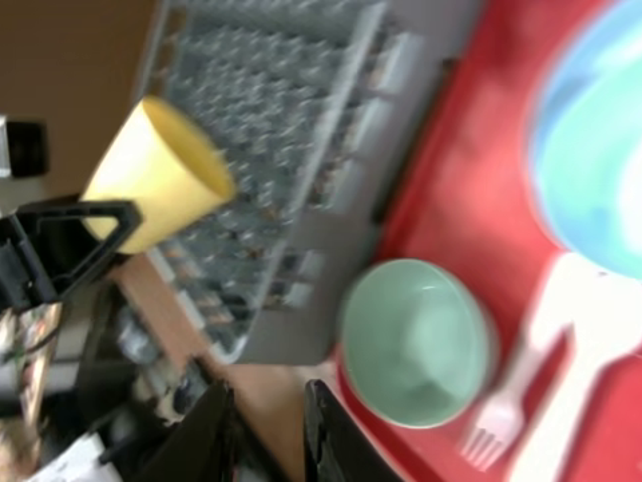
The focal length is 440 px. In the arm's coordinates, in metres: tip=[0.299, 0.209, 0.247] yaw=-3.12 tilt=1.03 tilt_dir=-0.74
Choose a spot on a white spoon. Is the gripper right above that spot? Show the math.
White spoon: at (614, 316)
Spot straight below the gripper: (596, 357)
Error right in the picture ~ 0.010 m
Error up in the picture ~ 0.023 m
Picture right, in the arm's axes = (cos(yaw), sin(yaw)) = (cos(-3.12), sin(-3.12)) = (-1.000, -0.022)
Picture up, in the arm's axes = (-sin(yaw), cos(yaw)) = (0.022, -1.000)
Move = error right * picture right + error up * picture up = 0.010 * (-1.000, -0.022) + 0.023 * (0.022, -1.000) = (-0.009, -0.023) m
New position = tip + move = (0.299, 0.209) + (-0.009, -0.023) = (0.290, 0.186) m
Length of the move = sqrt((-0.009)**2 + (-0.023)**2) = 0.025 m
Lined up (within 0.02 m)? 0.025 >= 0.02, so no
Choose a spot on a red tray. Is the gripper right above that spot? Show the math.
Red tray: at (463, 226)
Spot straight below the gripper: (596, 357)
Error right in the picture ~ -0.079 m
Error up in the picture ~ 0.094 m
Picture right, in the arm's axes = (cos(yaw), sin(yaw)) = (cos(-3.12), sin(-3.12)) = (-1.000, -0.022)
Picture up, in the arm's axes = (-sin(yaw), cos(yaw)) = (0.022, -1.000)
Move = error right * picture right + error up * picture up = -0.079 * (-1.000, -0.022) + 0.094 * (0.022, -1.000) = (0.081, -0.092) m
New position = tip + move = (0.299, 0.209) + (0.081, -0.092) = (0.380, 0.117) m
Length of the move = sqrt(0.081**2 + (-0.092)**2) = 0.123 m
Lined up (within 0.02 m)? 0.123 >= 0.02, so no
